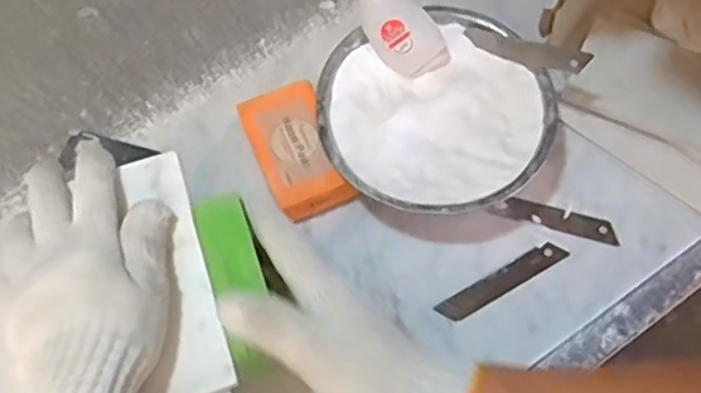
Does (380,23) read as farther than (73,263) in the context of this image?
Yes

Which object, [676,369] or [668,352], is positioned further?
[668,352]

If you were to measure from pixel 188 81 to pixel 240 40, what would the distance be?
5.6 centimetres

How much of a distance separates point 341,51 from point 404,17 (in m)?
0.053

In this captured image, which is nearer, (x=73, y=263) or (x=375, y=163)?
(x=73, y=263)

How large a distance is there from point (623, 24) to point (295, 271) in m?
0.346

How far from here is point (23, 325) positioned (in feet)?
1.202

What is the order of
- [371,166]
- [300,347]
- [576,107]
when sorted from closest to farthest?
[300,347] < [371,166] < [576,107]

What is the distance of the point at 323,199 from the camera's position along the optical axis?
19.54 inches

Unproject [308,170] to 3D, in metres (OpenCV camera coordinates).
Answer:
(-0.030, -0.018, 0.502)

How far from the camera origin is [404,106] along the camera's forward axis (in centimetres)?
50.7

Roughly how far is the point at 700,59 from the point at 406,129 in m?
0.231

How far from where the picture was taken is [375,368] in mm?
357

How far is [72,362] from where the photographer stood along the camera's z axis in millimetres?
339

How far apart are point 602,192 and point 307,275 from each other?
0.818 feet

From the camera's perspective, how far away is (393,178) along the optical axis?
1.570ft

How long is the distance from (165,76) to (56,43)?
0.105m

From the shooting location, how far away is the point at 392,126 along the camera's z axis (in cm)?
49.8

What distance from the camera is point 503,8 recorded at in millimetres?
596

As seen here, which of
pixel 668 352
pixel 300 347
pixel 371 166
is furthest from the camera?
pixel 668 352

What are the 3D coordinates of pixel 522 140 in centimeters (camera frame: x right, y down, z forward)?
(11.8, -3.9, 48.3)

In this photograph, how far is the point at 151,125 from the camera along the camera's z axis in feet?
1.836

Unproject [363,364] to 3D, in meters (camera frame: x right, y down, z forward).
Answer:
(0.007, 0.086, 0.358)
